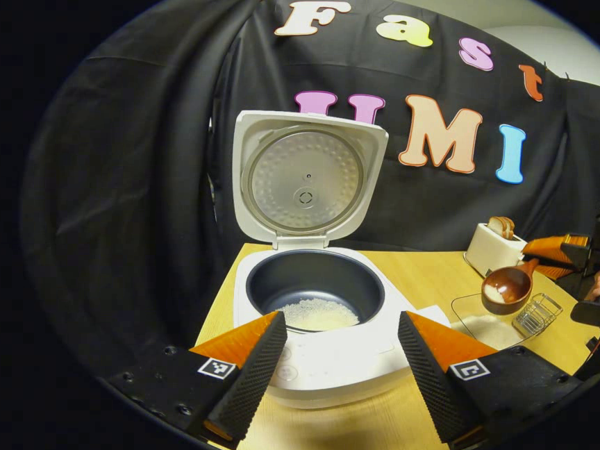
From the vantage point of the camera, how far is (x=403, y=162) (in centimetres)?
64.5

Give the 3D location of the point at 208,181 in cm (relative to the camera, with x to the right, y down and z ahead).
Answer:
(-31.0, -15.8, 68.5)

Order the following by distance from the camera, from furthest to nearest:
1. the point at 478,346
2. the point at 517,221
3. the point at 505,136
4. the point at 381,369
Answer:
the point at 517,221
the point at 505,136
the point at 381,369
the point at 478,346

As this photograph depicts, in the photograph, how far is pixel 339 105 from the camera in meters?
0.614

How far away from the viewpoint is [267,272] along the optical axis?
0.336 meters

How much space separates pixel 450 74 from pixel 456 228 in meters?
0.692

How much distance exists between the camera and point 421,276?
1.749 ft

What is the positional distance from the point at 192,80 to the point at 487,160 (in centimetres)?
105.7

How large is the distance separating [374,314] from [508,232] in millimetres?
557

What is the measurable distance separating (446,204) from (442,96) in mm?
458

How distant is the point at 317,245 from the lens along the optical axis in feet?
1.285

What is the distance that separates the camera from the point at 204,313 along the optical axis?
27.86 inches

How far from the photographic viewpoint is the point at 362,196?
0.355 metres

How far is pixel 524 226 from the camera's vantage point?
0.580m

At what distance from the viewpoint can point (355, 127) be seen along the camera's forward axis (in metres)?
0.280

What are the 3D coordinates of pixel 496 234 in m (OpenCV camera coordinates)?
(0.571, 0.036, 0.462)

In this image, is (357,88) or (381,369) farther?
(357,88)

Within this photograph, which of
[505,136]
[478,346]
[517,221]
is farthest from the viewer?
[517,221]

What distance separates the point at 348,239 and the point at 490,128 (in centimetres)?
74.5

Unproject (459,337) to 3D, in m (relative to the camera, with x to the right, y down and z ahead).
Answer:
(0.082, 0.072, 0.083)

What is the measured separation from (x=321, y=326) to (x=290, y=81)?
78.5cm

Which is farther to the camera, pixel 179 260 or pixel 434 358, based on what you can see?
pixel 179 260

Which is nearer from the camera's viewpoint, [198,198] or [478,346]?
[478,346]
